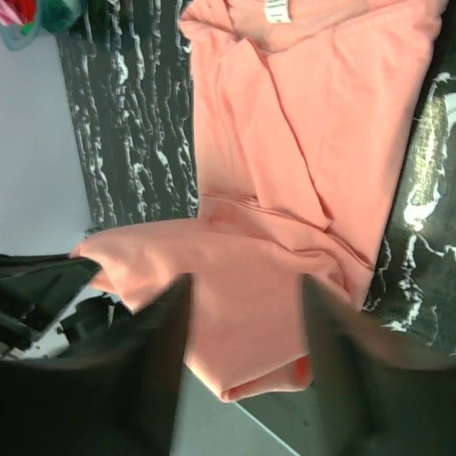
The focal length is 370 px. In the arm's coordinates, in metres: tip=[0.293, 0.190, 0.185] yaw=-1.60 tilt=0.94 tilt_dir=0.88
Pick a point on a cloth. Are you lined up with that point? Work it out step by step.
Cloth: at (305, 102)
Going straight down, the gripper lands at: (428, 200)
Gap right in the picture ~ -0.100 m
Gap up in the picture ~ 0.064 m
Picture right, in the arm's axes = (cos(yaw), sin(yaw)) = (cos(-1.60), sin(-1.60)) = (-0.029, -1.000)
Picture up, in the arm's axes = (-sin(yaw), cos(yaw)) = (1.000, -0.029)
Move = gap right * picture right + gap up * picture up = -0.100 * (-0.029, -1.000) + 0.064 * (1.000, -0.029) = (0.067, 0.098) m
New position = tip + move = (0.293, 0.190) + (0.067, 0.098) = (0.360, 0.288) m
Distance to move = sqrt(0.067**2 + 0.098**2) = 0.119 m
Lined up (within 0.02 m)? 0.119 >= 0.02, so no
